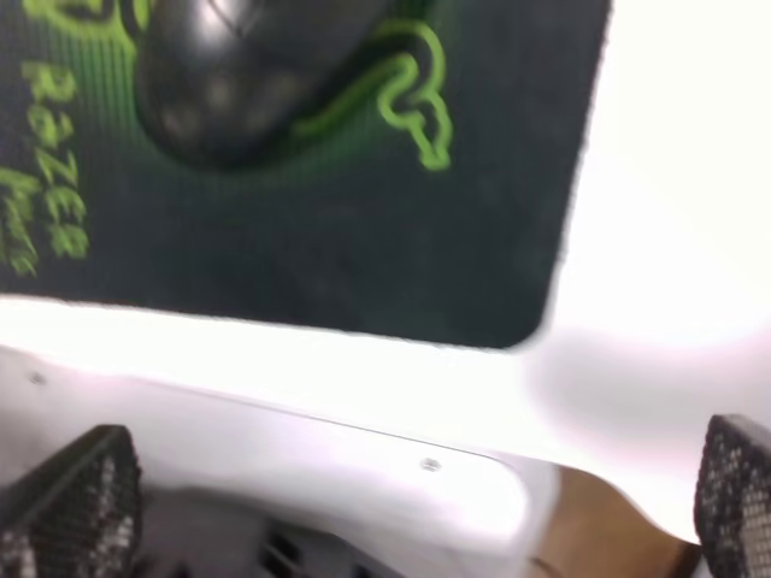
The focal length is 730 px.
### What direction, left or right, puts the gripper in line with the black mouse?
left

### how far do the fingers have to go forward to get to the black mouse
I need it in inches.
approximately 5.0 inches

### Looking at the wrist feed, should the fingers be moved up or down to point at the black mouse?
up

